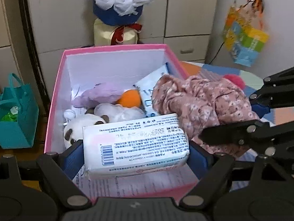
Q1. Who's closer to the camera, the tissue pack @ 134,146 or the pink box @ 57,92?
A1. The tissue pack is the nearer one.

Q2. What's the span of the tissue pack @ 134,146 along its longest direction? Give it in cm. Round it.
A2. Around 7 centimetres long.

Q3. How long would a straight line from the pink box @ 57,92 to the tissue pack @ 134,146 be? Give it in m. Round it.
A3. About 0.19 metres apart.

